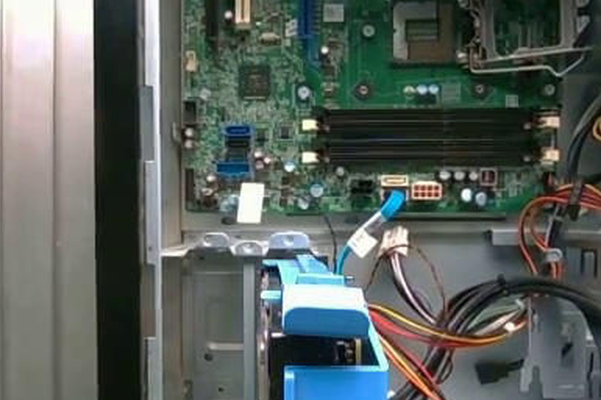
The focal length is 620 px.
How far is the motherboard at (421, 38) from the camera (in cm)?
39.4
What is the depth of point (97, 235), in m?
0.26
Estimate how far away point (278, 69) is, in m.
0.41
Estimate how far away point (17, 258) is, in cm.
45.0
